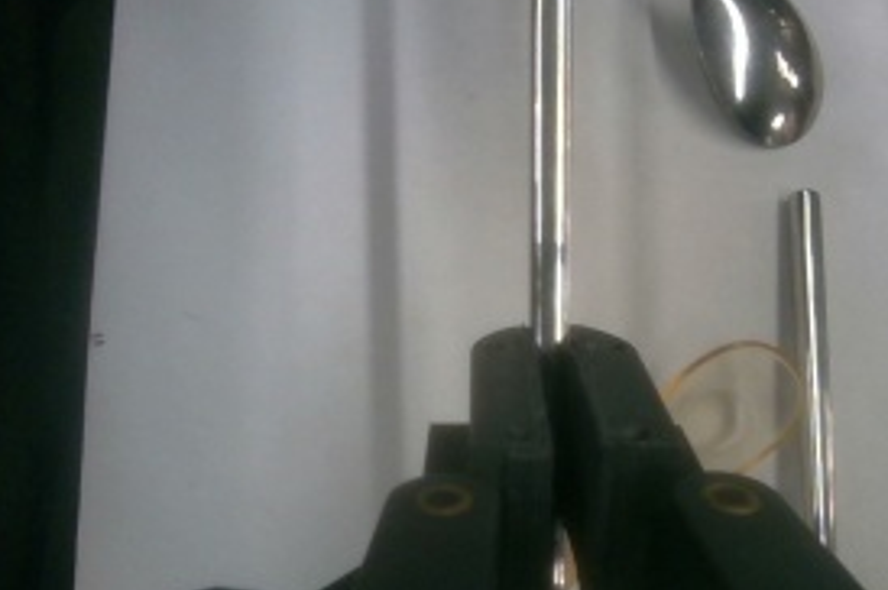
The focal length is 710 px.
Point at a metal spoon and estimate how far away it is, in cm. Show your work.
Pixel: (759, 63)
Endpoints: (701, 54), (803, 20)
Span in pixels = √((803 - 701)² + (54 - 20)²) = 108 px
Physical span ≈ 3.0 cm
Depth = focal length × physical span / span in pixels = 710 × 3.0 / 108 = 19.7 cm
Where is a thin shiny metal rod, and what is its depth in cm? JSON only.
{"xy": [808, 241], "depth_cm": 18.6}
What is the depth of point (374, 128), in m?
0.176
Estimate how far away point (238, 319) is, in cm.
16.2
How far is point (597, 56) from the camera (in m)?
0.190
